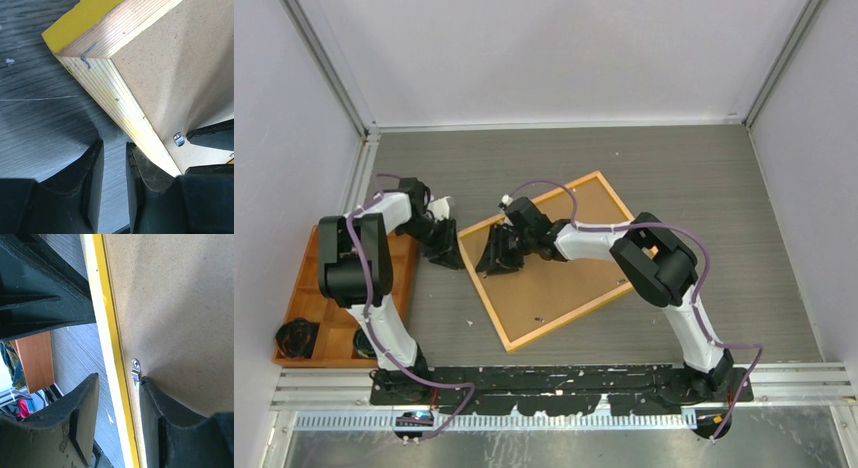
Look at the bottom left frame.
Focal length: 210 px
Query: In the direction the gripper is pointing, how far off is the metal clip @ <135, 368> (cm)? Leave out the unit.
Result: 0.8
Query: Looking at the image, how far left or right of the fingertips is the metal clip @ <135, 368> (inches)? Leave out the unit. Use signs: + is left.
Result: -0.5
